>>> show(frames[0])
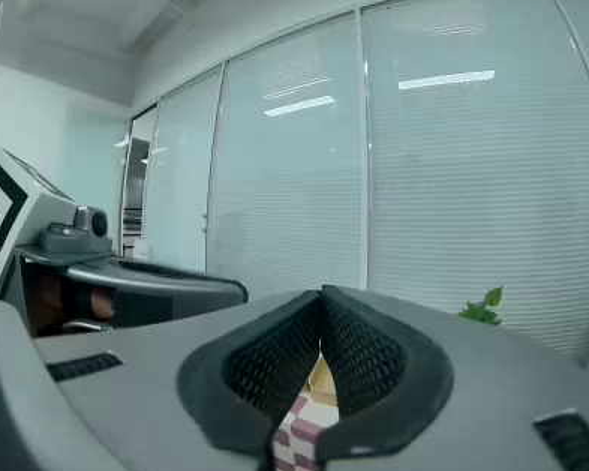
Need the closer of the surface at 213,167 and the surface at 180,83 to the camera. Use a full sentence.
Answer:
In this photo, of the surface at 213,167 and the surface at 180,83, the one closer to the camera is the surface at 213,167.
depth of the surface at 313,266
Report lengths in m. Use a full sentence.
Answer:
The depth at the surface at 313,266 is 1.1 m.
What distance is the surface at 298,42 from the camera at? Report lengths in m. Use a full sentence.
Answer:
Along the camera's viewing axis, the surface at 298,42 is 1.1 m out.
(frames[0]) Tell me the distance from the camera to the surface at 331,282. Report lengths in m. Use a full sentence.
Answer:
Relative to the camera, the surface at 331,282 sits at a depth of 1.1 m.
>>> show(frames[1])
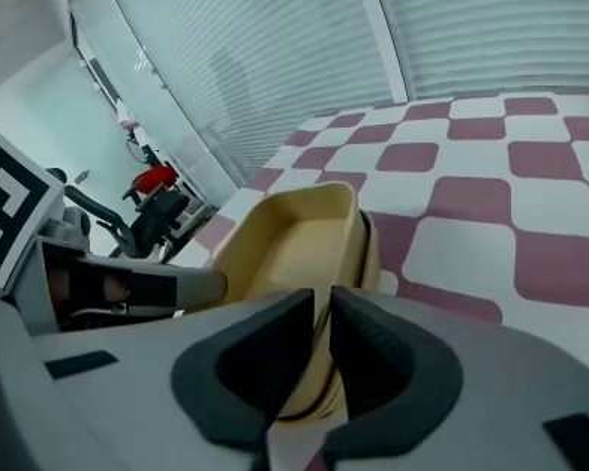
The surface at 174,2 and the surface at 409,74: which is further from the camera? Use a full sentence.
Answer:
Of the surface at 174,2 and the surface at 409,74, the more distant from the viewpoint is the surface at 174,2.
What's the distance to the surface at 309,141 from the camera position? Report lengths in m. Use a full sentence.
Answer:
The depth of the surface at 309,141 is 0.4 m.
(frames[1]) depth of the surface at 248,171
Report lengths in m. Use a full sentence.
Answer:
The image puts the surface at 248,171 at a depth of 1.1 m.
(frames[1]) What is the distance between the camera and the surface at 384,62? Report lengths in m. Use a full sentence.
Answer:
In camera coordinates, the surface at 384,62 has a depth of 0.3 m.
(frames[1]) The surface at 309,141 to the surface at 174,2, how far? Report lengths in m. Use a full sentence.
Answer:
The actual distance between the surface at 309,141 and the surface at 174,2 is close to 0.7 m.
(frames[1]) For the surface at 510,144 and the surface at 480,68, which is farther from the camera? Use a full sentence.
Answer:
Between the surface at 480,68 and the surface at 510,144, the one that lies farther from the camera is the surface at 480,68.
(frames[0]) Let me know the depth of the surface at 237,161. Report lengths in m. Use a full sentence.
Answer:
As far as I can tell, the surface at 237,161 is 1.4 m from the camera.
